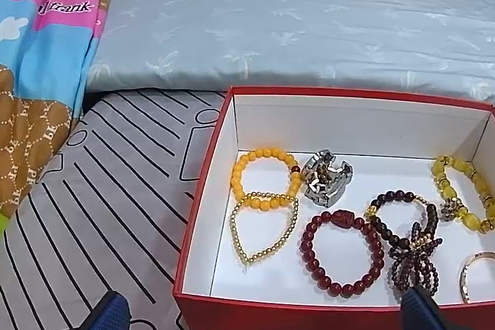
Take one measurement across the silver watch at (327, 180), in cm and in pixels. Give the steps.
True span ≈ 3.7 cm
Opposite edges: (304, 164), (344, 192)
Span in pixels = √((344 - 304)² + (192 - 164)²) = 49 px
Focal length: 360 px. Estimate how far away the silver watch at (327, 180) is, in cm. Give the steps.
Distance = focal length × true span / span in pixels = 360 × 3.7 / 49 = 27.2 cm
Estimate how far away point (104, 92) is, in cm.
40.5
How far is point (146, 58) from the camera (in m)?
0.385
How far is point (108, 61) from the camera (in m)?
0.389
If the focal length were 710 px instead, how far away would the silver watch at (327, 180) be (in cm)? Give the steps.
Distance = focal length × true span / span in pixels = 710 × 3.7 / 49 = 53.6 cm
